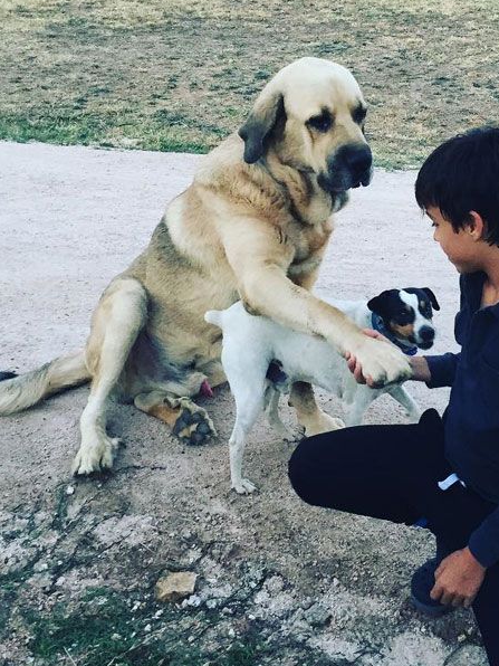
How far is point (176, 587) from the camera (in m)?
3.004
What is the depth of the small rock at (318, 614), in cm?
291.0
